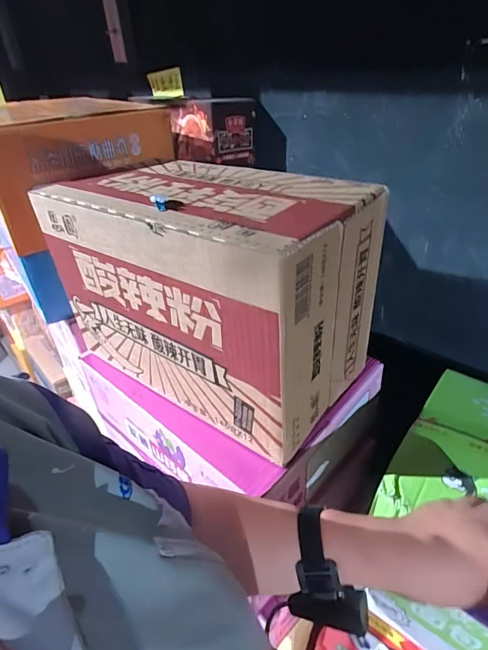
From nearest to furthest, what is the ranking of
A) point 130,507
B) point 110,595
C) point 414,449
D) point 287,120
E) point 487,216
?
point 110,595, point 130,507, point 414,449, point 487,216, point 287,120

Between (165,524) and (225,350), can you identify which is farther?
(225,350)

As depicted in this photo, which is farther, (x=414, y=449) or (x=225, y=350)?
(x=414, y=449)

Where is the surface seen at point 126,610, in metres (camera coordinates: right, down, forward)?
(-0.060, 0.144, 0.200)

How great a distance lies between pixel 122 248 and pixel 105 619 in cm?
35.1

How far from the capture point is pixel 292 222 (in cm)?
37.1

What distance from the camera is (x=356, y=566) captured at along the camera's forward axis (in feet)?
1.115

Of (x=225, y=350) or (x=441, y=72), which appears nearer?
(x=225, y=350)

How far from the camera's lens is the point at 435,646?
0.474 metres

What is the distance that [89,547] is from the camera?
204 mm

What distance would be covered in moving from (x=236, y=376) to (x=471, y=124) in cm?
54.1

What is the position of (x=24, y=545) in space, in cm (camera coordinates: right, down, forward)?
(-8.9, 8.9, 15.9)

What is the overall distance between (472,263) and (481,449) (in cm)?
35.3

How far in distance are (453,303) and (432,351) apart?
0.338ft

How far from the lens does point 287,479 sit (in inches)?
18.71

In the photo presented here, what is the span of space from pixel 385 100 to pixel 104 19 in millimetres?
1116

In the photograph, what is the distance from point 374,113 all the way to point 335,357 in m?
0.490

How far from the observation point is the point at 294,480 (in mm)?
488

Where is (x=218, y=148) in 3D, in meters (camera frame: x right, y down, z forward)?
(-0.058, -0.406, 0.909)

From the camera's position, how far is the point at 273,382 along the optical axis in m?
0.393

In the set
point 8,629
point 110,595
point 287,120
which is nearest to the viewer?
point 8,629

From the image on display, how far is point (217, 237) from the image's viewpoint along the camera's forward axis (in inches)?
13.73

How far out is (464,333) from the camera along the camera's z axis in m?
0.717
